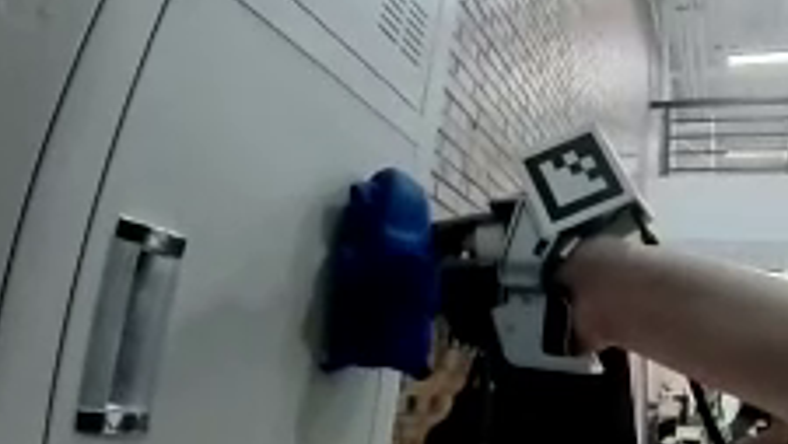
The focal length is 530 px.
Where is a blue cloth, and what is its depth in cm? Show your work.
Position in the image: (379, 309)
Endpoints: (376, 369), (392, 170)
Span in pixels = sqrt((392 - 376)^2 + (369 - 170)^2) = 200 px
Real span: about 14.6 cm
Distance = focal length * real span / span in pixels = 530 * 14.6 / 200 = 38.7 cm
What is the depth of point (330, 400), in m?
0.374
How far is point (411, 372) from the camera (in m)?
0.393
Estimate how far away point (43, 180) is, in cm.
19.6
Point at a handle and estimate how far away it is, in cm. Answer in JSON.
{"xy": [138, 288], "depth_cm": 24.0}
